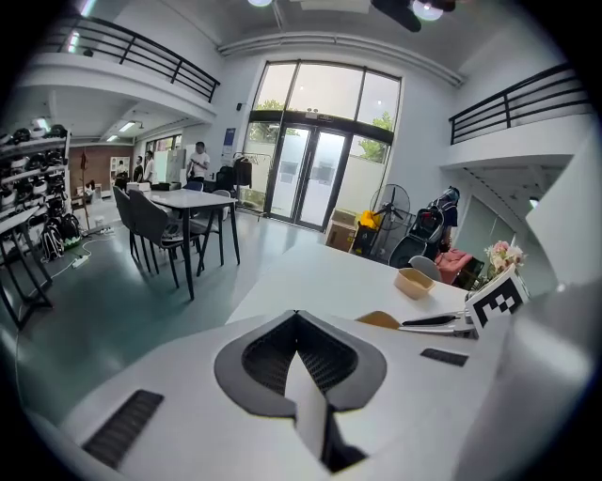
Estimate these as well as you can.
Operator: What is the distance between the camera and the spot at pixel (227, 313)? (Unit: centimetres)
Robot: 93.0 centimetres.
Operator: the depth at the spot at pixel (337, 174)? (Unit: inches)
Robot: 119.9 inches.
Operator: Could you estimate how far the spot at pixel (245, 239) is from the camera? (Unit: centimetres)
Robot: 225.3 centimetres.
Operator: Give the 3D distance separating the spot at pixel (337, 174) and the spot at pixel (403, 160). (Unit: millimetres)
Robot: 1516 millimetres.
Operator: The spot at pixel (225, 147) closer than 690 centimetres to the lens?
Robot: Yes.
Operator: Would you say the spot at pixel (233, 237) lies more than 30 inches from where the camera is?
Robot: Yes.
